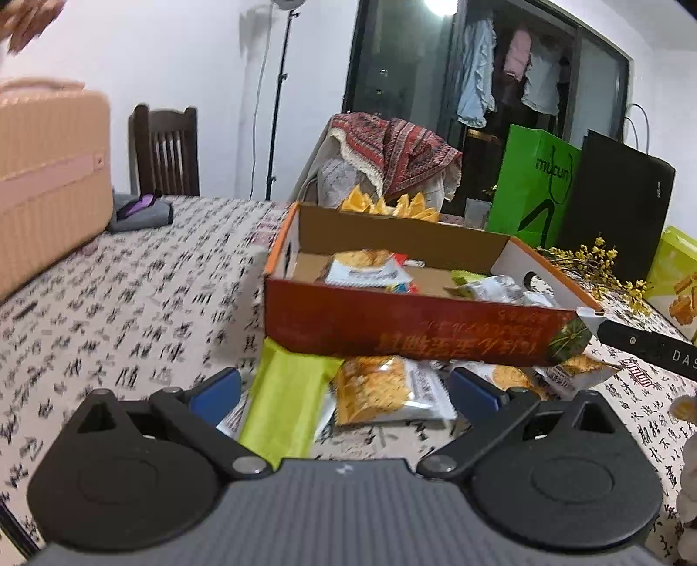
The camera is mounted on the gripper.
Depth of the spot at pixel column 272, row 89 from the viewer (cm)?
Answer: 144.3 cm
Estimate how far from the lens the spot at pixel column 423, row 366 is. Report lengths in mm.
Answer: 248 mm
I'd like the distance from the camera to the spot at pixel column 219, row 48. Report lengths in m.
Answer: 1.067 m
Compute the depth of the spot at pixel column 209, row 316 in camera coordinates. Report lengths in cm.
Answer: 28.6 cm
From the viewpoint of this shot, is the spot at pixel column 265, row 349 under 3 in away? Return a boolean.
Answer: false
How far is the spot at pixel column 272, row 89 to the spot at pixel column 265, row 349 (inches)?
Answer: 66.2 in
